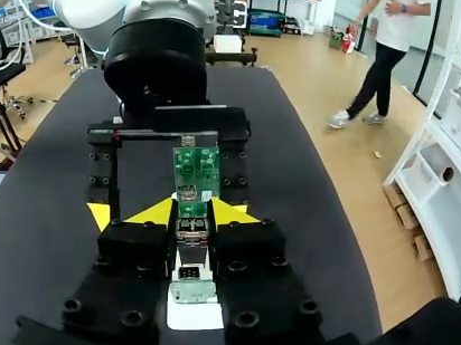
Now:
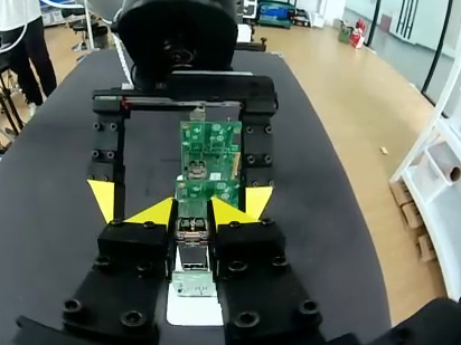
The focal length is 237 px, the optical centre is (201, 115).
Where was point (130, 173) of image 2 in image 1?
[125, 191]
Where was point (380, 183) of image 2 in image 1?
[374, 187]
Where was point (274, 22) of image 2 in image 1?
[265, 31]
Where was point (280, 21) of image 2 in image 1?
[270, 30]
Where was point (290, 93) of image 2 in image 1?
[277, 107]
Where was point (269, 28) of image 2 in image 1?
[259, 37]
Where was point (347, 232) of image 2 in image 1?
[334, 240]
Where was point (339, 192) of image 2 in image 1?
[326, 202]
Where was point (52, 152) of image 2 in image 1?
[52, 172]
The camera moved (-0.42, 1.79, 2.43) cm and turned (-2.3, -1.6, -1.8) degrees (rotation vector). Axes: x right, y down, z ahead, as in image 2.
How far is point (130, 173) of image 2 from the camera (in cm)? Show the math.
Same point in image 1: (125, 191)
Lens distortion: too large to triangulate
Depth by eye: about 36.8 cm
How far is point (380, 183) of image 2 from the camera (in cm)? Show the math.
Same point in image 1: (374, 187)
Lens distortion: too large to triangulate
Depth by eye: about 114.0 cm
